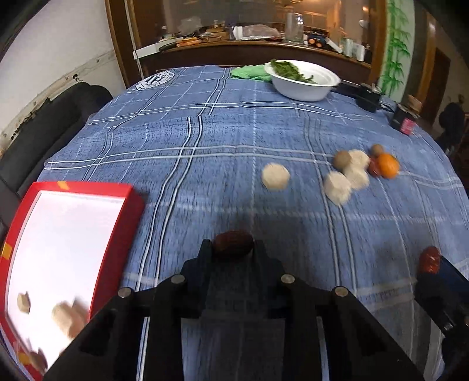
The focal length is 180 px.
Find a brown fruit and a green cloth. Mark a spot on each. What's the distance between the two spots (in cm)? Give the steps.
Brown fruit: pixel (232, 245), depth ≈ 10.8 cm
Green cloth: pixel (249, 72), depth ≈ 35.0 cm
Offset in the image plane ≈ 32.9 cm
Depth offset = 35.0 - 10.8 = 24.2 cm
Total distance = sqrt(offset in the image plane^2 + depth offset^2) = sqrt(32.9^2 + 24.2^2) = 40.8 cm
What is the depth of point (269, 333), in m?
0.088
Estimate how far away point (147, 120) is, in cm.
25.6
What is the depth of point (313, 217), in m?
0.136
